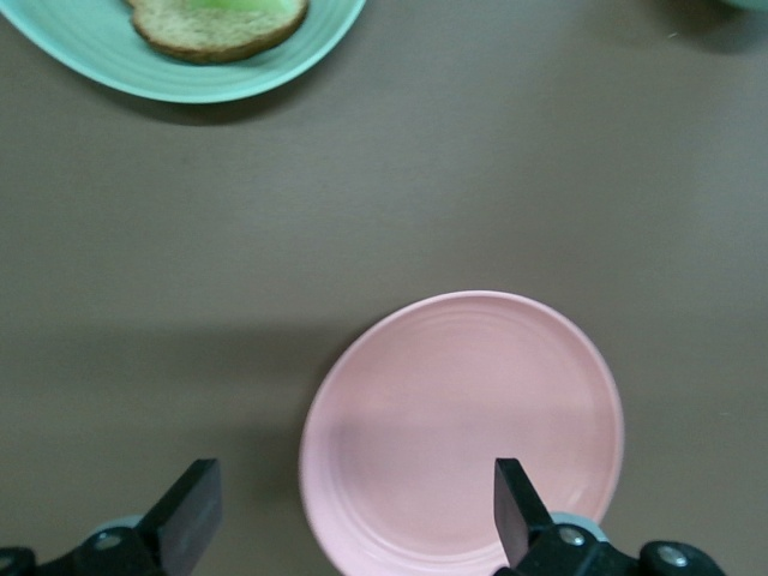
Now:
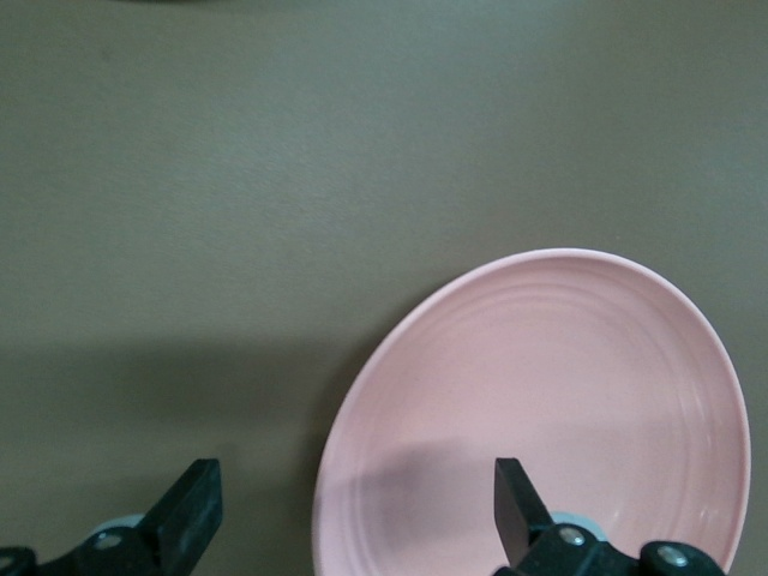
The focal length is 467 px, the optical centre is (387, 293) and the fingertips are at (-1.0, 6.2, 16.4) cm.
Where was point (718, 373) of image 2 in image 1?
[599, 383]
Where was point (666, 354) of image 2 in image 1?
[564, 366]
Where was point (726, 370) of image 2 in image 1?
[606, 384]
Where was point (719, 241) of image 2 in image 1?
[621, 281]
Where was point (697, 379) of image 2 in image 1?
[586, 386]
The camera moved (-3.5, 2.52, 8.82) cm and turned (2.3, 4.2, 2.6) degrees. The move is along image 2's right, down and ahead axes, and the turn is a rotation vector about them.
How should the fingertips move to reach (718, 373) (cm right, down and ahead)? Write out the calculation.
In image 1: (599, 383)
Lens distortion: small
With the camera's turn undone = (599, 383) rotated by (-2.3, -4.2, -2.6) degrees = (565, 391)
Parallax in x = 565 - 718 = -153 px
Pixels from centre = 565 - 387 = 178 px
Depth = (focal length × move right - pixels from centre × move ahead) / parallax = (467 × (-3.5) - 178 × 8.82) / (-153) = (-1634.5 - 1569.96) / (-153) = -3204.46 / (-153) = 20.9 cm
Right of the camera ≈ 15.0 cm
Down from the camera ≈ 3.7 cm
From the fingertips = (right, down, depth) - fingertips = (15.0, 3.7, 20.9) - (-1.0, 6.2, 16.4) = (16.0, -2.5, 4.5) cm
Would closing now pinch that exact spot? no
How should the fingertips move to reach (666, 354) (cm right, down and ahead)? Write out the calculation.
In image 1: (564, 366)
Lens distortion: small
With the camera's turn undone = (564, 366) rotated by (-2.3, -4.2, -2.6) degrees = (530, 376)
Parallax in x = 530 - 666 = -136 px
Pixels from centre = 530 - 387 = 143 px
Depth = (focal length × move right - pixels from centre × move ahead) / parallax = (467 × (-3.5) - 143 × 8.82) / (-136) = (-1634.5 - 1261.26) / (-136) = -2895.76 / (-136) = 21.3 cm
Right of the camera = (x - centre x) × depth / focal length = (666 - 387) × 21.3 / 467 = 12.7 cm
Down from the camera = (y - centre y) × depth / focal length = (354 - 293) × 21.3 / 467 = 2.8 cm
From the fingertips = (right, down, depth) - fingertips = (12.7, 2.8, 21.3) - (-1.0, 6.2, 16.4) = (13.7, -3.4, 4.9) cm
Would closing now pinch that exact spot? no
